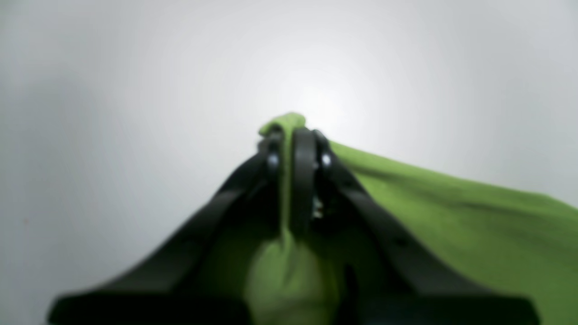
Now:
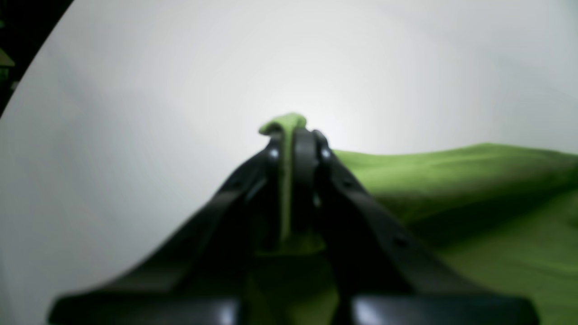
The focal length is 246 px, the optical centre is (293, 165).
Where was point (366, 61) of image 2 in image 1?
[490, 24]
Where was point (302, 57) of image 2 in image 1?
[370, 12]
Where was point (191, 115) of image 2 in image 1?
[172, 132]
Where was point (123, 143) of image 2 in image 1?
[58, 185]
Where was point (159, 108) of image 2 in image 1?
[116, 115]
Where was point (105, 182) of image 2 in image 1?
[36, 258]
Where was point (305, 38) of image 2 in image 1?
out of view
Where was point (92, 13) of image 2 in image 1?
out of view
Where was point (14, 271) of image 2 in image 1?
out of view
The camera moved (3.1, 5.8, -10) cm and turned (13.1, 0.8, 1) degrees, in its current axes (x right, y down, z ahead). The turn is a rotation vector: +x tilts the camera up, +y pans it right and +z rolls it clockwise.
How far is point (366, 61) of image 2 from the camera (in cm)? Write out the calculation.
Same point in image 1: (490, 24)
Lens distortion: small
With the camera's turn undone = (490, 24) rotated by (-13.1, -0.8, -1) degrees = (464, 89)
Disparity in x = 464 − 366 = 98 px
Pixels from centre = 464 − 293 = 171 px
Depth = (focal length × move right − pixels from centre × move ahead) / disparity = (246 × 3.1 − 171 × (-10)) / 98 = (762.6 − (-1710)) / 98 = 2472.6 / 98 = 25.2 cm
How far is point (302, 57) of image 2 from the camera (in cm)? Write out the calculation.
Same point in image 1: (370, 12)
Lens distortion: small
With the camera's turn undone = (370, 12) rotated by (-13.1, -0.8, -1) degrees = (357, 81)
Disparity in x = 357 − 302 = 55 px
Pixels from centre = 357 − 293 = 64 px
Depth = (focal length × move right − pixels from centre × move ahead) / disparity = (246 × 3.1 − 64 × (-10)) / 55 = (762.6 − (-640)) / 55 = 1402.6 / 55 = 25.5 cm
